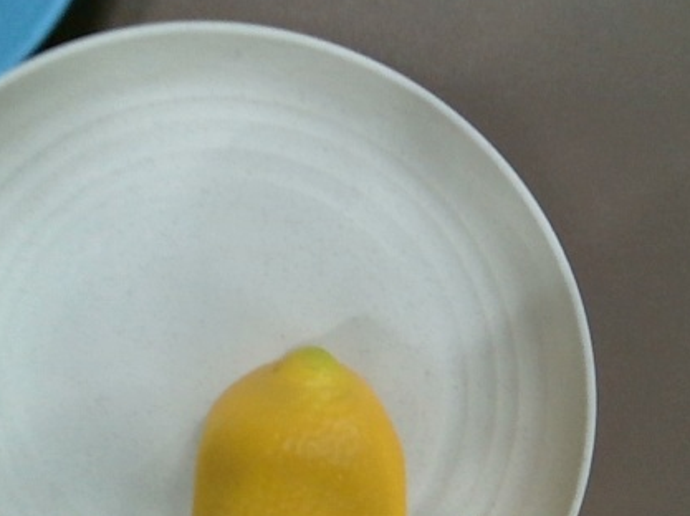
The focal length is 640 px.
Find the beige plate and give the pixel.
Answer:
(81, 283)

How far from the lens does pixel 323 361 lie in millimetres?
175

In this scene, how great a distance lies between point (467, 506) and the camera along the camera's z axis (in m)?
0.196

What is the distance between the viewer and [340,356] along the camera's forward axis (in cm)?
19.6

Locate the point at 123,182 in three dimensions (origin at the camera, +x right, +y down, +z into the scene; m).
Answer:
(-0.065, -0.022, 0.187)

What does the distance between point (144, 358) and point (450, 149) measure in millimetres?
110

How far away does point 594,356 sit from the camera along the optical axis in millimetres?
216

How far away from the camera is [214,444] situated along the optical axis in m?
0.169

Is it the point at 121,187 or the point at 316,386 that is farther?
the point at 121,187

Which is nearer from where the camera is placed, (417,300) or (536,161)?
(417,300)

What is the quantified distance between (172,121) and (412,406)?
110 mm

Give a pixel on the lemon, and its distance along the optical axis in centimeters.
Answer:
(298, 505), 15.6 centimeters

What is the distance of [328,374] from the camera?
0.169 meters

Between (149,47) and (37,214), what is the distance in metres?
0.060

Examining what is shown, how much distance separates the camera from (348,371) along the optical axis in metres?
0.178

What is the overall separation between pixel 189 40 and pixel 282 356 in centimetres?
9.3

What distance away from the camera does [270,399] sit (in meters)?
0.166

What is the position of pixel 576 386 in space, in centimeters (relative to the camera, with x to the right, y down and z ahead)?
(6.6, 3.7, 18.4)

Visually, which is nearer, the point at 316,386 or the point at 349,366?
the point at 316,386
